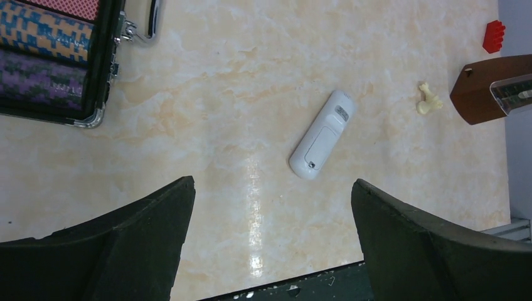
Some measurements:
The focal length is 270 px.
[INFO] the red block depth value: 59.7cm.
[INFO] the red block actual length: 7.2cm.
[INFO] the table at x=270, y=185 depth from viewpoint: 36.3cm.
